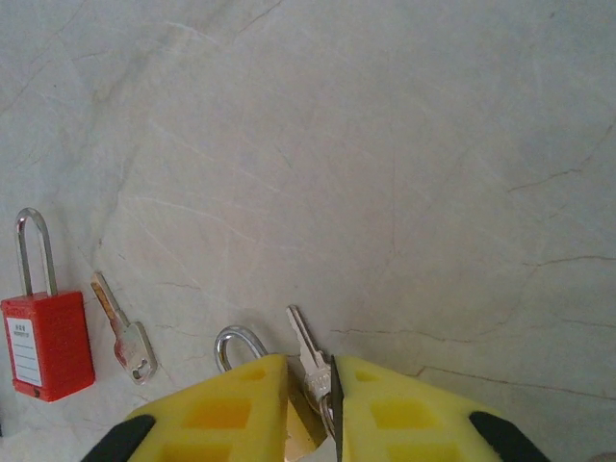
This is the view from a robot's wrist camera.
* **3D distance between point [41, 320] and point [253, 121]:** 13 cm
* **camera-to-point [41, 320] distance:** 16 cm
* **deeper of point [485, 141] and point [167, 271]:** point [167, 271]
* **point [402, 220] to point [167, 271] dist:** 9 cm
